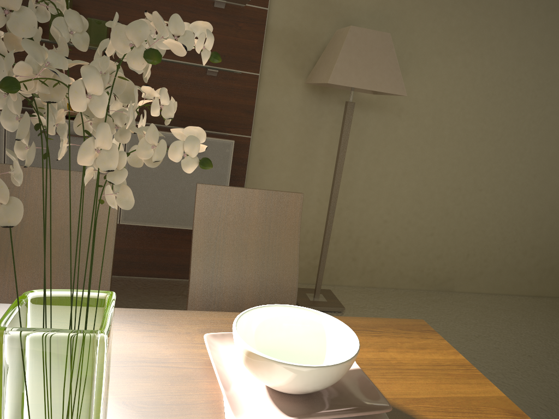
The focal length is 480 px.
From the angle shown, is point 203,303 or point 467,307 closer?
point 203,303

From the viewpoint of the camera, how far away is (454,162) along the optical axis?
144 inches

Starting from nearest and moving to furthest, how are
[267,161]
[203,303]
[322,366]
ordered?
[322,366] → [203,303] → [267,161]

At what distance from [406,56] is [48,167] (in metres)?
2.42

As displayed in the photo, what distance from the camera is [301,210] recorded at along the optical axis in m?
1.61

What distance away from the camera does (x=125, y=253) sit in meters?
3.24

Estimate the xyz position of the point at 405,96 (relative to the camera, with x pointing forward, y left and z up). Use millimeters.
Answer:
(3442, -895, 802)

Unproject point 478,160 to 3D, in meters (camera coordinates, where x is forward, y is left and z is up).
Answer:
(3.70, -1.52, 0.38)

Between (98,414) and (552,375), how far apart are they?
9.75 feet

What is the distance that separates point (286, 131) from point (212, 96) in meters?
0.56

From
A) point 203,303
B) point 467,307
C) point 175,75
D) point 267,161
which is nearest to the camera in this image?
point 203,303

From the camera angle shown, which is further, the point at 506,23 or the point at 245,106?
the point at 506,23

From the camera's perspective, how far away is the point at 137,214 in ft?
9.35

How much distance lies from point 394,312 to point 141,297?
1.70m

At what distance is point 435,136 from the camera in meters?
3.57

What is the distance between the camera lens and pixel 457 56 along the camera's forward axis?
3455mm

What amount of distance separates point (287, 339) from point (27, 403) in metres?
0.55

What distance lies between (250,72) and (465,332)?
2212mm

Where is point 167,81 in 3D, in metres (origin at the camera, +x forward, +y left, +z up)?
(3.03, 0.70, 0.80)

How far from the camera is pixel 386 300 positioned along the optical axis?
11.7ft

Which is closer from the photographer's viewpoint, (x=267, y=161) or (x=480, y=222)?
(x=267, y=161)

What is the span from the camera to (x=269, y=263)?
61.8 inches

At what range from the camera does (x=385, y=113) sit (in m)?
3.44
